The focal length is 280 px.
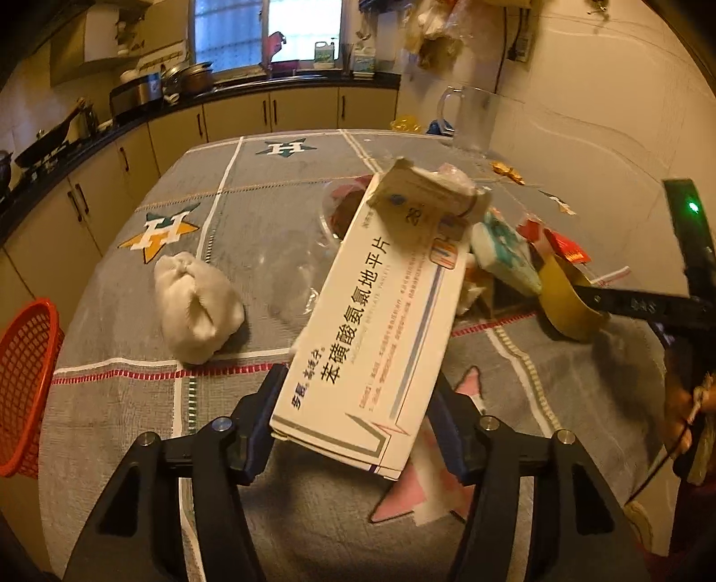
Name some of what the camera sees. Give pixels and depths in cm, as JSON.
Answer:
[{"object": "long white medicine box", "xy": [367, 340], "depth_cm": 10.1}]

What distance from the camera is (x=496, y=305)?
7.80 inches

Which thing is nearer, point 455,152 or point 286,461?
point 286,461

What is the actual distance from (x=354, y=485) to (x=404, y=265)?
106 millimetres

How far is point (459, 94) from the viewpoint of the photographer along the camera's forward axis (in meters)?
0.413

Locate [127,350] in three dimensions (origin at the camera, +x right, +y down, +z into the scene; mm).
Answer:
(-160, 37, 140)

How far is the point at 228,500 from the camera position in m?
0.045

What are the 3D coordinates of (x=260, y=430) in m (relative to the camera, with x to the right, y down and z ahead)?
(-0.030, 0.042, 0.076)

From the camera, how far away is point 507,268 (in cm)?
16.1

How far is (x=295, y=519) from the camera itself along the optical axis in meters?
0.094

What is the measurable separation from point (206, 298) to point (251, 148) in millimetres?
413

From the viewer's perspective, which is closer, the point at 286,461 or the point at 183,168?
the point at 286,461

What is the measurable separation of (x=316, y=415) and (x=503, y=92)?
0.920 m

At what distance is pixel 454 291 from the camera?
11.1 cm

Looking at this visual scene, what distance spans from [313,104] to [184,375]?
4.998ft

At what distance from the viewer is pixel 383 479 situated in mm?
112

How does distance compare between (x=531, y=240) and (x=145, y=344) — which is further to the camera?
(x=531, y=240)

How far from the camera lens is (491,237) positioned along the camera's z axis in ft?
0.525
